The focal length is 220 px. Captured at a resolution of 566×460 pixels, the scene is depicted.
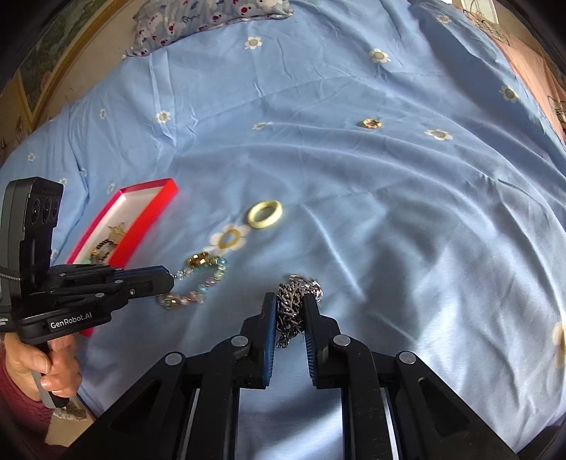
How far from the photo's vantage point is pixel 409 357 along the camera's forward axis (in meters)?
0.064

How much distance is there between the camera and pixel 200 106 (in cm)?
47.1

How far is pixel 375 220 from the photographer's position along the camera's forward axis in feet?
0.554

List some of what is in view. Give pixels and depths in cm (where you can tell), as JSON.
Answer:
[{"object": "bunched silver chain", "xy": [295, 295]}, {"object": "blue floral sheet", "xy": [389, 212], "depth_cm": 17.0}]

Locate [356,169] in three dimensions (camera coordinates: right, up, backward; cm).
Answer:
(7.3, 7.8, -21.4)

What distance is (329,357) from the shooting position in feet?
0.244

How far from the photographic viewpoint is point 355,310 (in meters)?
0.123

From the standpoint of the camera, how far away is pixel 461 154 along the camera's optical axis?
0.613ft

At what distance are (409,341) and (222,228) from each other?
0.201 metres

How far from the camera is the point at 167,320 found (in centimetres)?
15.1

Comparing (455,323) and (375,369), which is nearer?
(375,369)

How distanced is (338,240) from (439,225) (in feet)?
0.273

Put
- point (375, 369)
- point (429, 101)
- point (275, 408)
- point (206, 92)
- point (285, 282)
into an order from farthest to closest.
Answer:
point (206, 92) → point (429, 101) → point (285, 282) → point (275, 408) → point (375, 369)

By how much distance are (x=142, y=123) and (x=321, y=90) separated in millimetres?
524

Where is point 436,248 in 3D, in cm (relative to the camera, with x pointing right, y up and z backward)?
(10.3, -0.4, -12.6)

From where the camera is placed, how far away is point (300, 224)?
19.1 cm

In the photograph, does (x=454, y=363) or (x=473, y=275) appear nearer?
(x=454, y=363)

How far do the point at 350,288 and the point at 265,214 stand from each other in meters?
0.118
